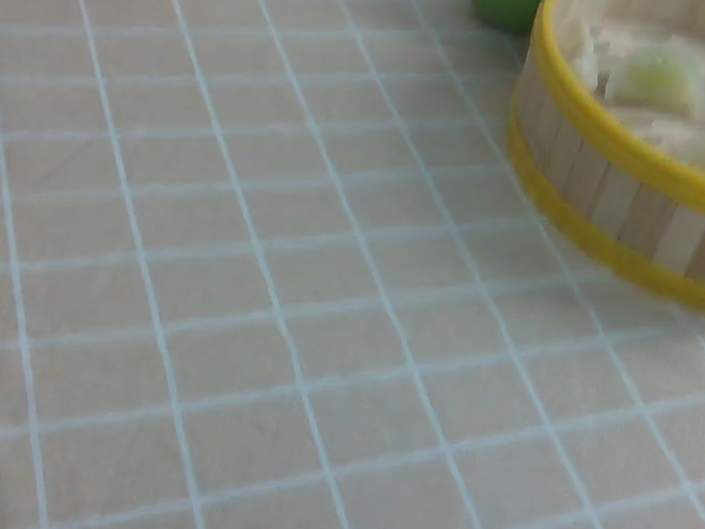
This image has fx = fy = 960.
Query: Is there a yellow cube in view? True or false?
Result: false
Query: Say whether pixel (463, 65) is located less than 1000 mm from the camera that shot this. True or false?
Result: true
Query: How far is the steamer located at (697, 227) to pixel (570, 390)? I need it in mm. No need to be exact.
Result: 98 mm
